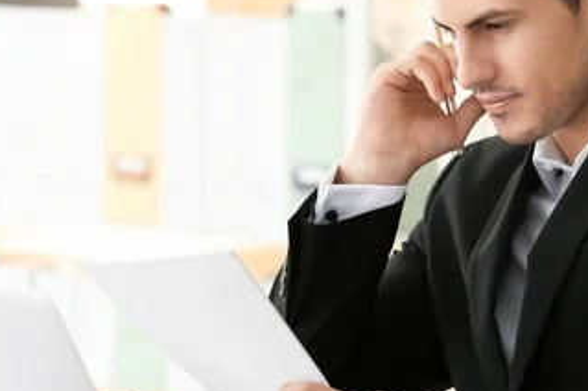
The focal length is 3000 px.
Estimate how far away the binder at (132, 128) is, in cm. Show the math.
Edges: (133, 7), (132, 224)
Physical size ≈ 35.0 cm
Size in the image = sqrt((133 - 132)^2 + (224 - 7)^2) = 217 px
Depth = focal length * physical size / size in the image = 3000 * 35.0 / 217 = 483.9 cm
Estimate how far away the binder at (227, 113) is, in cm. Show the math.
Edges: (228, 16), (227, 236)
Physical size ≈ 35.4 cm
Size in the image = sqrt((228 - 227)^2 + (236 - 16)^2) = 220 px
Depth = focal length * physical size / size in the image = 3000 * 35.4 / 220 = 482.7 cm
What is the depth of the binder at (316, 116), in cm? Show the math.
Edges: (316, 10), (315, 187)
Physical size ≈ 28.3 cm
Size in the image = sqrt((316 - 315)^2 + (187 - 10)^2) = 177 px
Depth = focal length * physical size / size in the image = 3000 * 28.3 / 177 = 479.7 cm
